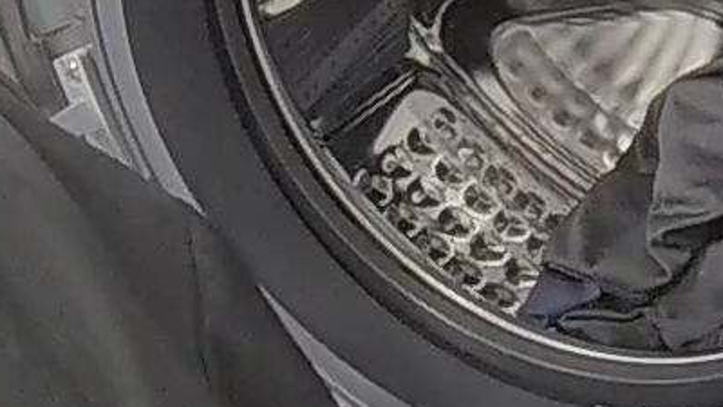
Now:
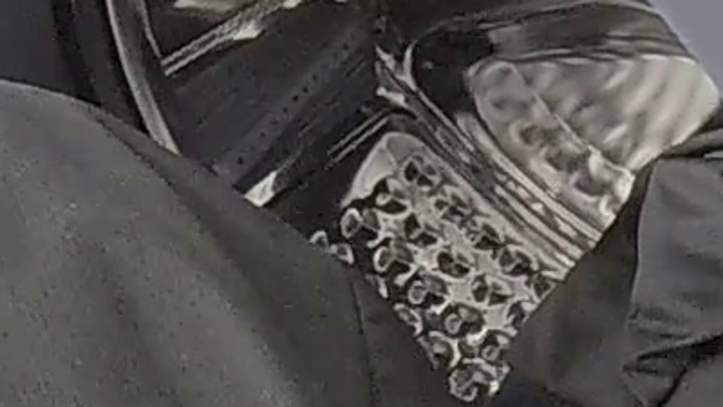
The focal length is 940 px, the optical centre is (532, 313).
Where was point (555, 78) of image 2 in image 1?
[564, 41]
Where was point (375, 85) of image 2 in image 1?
[406, 47]
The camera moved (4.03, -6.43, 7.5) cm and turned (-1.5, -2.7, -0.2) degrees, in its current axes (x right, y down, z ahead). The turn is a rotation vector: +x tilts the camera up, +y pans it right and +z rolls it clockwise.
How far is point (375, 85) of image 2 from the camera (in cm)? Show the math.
Same point in image 1: (406, 47)
Lens distortion: small
With the camera's turn undone = (406, 47) rotated by (1.5, 2.7, 0.2) degrees = (451, 21)
Parallax in x = 451 - 375 = 76 px
Pixels from centre = 451 - 532 = -81 px
Depth = (focal length * move right - pixels from centre * move ahead) / parallax = (940 * 4.03 - (-81) * 7.5) / 76 = (3788.2 - (-607.5)) / 76 = 4395.7 / 76 = 57.8 cm
